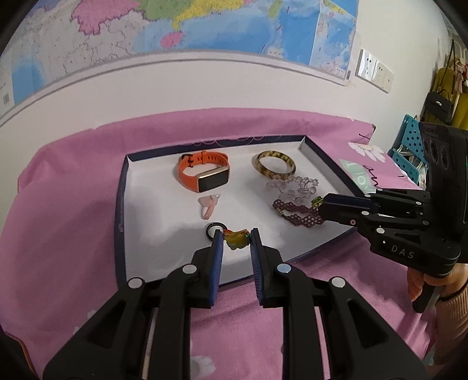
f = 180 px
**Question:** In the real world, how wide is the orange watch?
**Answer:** 2.5 in

